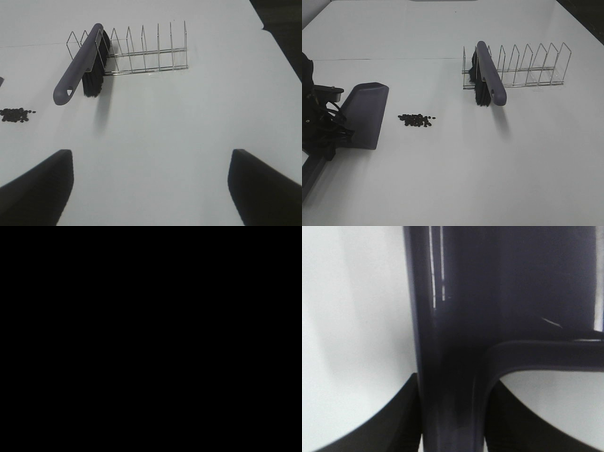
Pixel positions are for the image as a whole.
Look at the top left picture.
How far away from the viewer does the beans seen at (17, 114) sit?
57.8 centimetres
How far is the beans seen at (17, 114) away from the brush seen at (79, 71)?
22.6 centimetres
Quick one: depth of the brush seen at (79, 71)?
48.0 centimetres
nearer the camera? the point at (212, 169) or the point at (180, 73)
the point at (212, 169)
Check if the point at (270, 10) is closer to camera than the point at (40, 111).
nope
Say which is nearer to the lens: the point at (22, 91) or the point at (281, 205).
the point at (281, 205)
